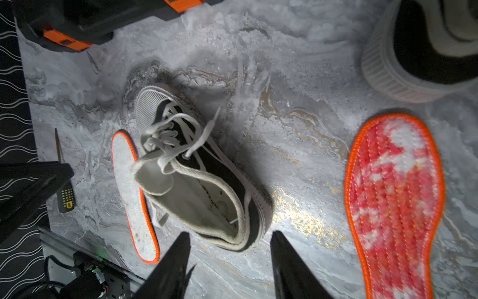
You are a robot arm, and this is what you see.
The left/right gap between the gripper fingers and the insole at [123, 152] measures 204 mm to the left.
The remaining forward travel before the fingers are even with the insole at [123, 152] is 211 mm.
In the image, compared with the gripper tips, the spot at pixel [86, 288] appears lower.
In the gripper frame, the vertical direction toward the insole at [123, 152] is down.
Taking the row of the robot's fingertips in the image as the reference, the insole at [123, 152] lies above it.
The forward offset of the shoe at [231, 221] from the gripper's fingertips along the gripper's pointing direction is 84 mm.
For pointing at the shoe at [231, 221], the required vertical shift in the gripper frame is down.
